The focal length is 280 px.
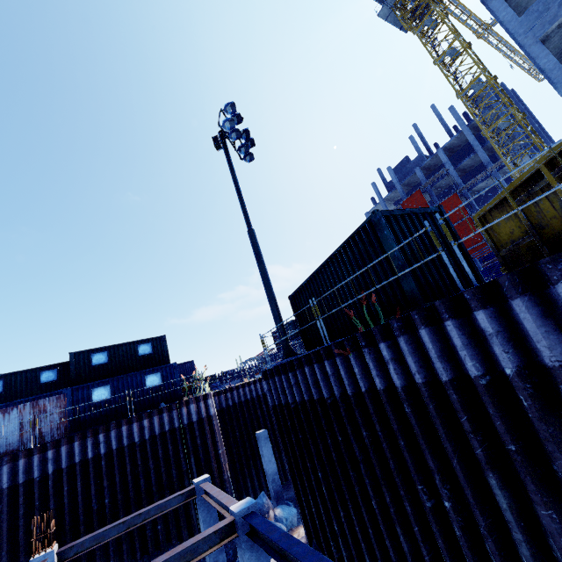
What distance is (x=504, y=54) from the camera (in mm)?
59281

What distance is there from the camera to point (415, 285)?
632cm

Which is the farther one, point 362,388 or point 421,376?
point 362,388

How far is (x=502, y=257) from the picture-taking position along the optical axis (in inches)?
239

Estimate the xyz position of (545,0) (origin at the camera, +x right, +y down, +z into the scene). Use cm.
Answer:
(1363, -1445, 1447)

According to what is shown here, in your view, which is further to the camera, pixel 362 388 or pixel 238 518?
pixel 238 518

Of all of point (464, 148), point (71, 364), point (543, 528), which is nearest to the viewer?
point (543, 528)

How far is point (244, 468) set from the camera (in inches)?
781

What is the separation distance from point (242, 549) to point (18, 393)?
20.3 m

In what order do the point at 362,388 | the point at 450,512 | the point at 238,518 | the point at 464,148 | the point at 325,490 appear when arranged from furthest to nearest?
the point at 464,148
the point at 325,490
the point at 238,518
the point at 362,388
the point at 450,512

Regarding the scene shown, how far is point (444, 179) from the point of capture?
141 feet

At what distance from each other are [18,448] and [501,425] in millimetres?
20462

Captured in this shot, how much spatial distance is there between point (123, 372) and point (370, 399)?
1920cm

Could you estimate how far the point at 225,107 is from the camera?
40.8 ft

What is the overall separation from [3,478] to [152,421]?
5900 mm

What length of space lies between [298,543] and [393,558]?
2453 mm

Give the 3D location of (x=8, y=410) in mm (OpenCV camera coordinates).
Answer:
(-14229, 6759, 14664)

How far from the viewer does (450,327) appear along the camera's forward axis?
4.59 m

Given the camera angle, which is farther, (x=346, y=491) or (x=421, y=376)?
(x=346, y=491)

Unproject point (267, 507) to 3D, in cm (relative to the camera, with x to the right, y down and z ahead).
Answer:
(-70, 1173, 1452)

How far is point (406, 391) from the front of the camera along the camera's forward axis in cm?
545

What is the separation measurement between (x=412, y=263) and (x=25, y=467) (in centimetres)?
1785

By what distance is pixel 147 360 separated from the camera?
20.8m
